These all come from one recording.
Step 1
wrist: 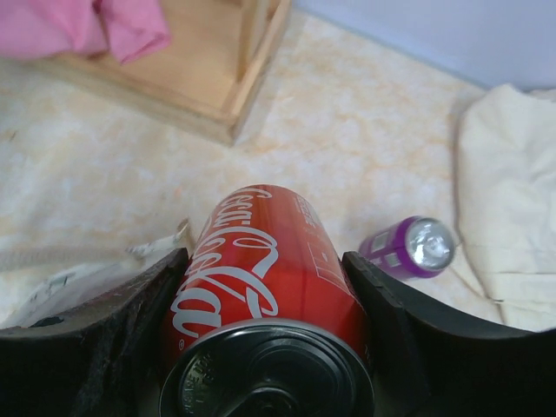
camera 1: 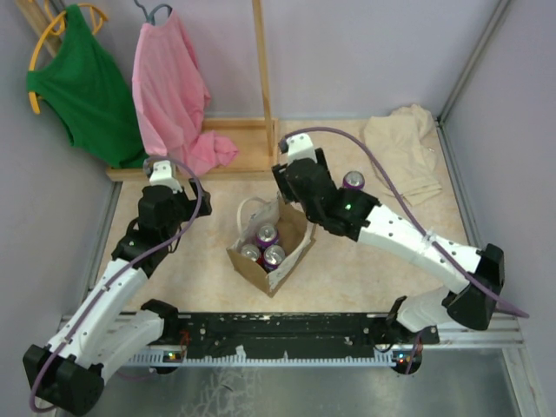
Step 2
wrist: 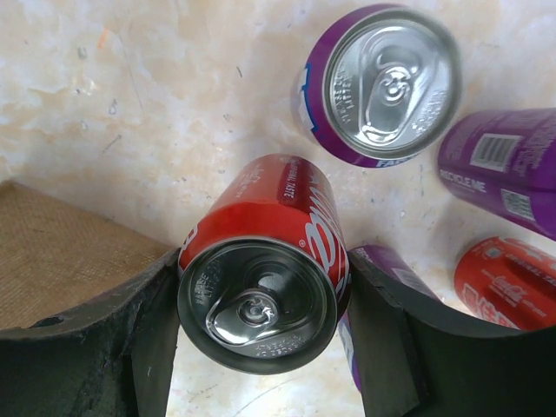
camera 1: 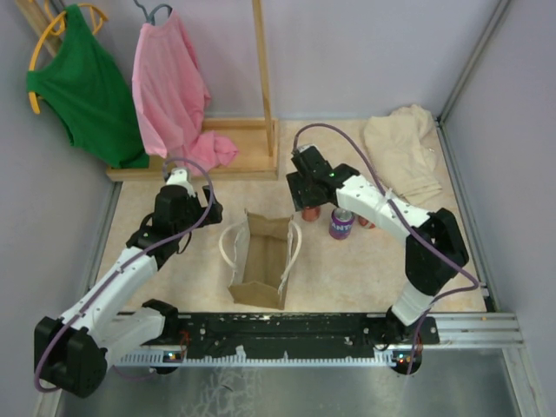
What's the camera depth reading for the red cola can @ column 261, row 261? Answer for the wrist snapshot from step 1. approx. 98 millimeters
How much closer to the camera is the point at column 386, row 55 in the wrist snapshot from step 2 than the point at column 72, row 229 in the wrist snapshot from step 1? 262 millimeters
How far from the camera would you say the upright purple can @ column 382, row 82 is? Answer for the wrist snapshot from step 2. approx. 127 millimeters
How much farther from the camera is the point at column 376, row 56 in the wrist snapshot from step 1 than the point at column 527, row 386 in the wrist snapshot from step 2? 494 millimeters
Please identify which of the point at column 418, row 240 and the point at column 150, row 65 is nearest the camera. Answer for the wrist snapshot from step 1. the point at column 418, row 240
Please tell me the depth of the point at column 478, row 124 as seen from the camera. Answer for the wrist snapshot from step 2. approx. 211 millimeters
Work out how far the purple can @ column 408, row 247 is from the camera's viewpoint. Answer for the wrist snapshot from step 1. approx. 332 millimeters
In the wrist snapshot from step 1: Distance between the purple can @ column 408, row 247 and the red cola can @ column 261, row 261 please approx. 271 millimeters
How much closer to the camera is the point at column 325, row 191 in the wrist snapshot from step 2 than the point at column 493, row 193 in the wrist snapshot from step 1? 279 millimeters
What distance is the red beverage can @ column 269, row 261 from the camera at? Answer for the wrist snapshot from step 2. approx. 110 millimeters
